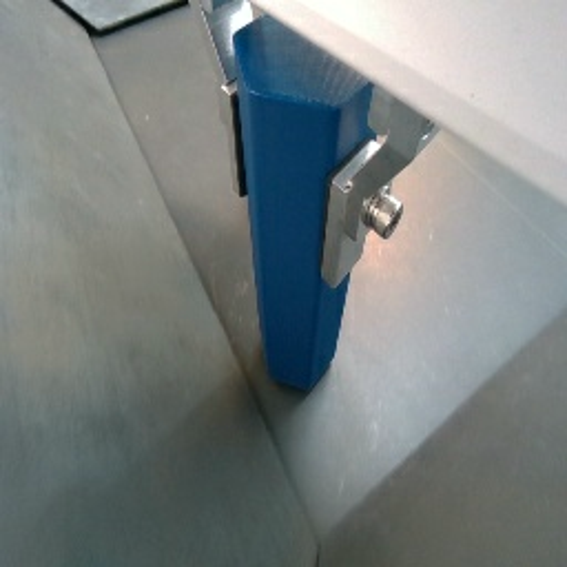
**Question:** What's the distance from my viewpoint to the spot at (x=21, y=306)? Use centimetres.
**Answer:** About 14.9 centimetres.

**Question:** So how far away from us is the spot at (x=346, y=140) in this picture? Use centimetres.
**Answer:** Somewhere near 10.8 centimetres.

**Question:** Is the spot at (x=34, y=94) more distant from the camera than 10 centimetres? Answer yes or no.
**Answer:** Yes

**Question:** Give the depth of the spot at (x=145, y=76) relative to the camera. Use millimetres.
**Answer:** It's roughly 398 millimetres from the lens.

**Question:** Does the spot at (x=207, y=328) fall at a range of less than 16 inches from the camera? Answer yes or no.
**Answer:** Yes

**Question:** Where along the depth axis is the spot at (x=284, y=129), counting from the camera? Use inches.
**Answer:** 4.1 inches.

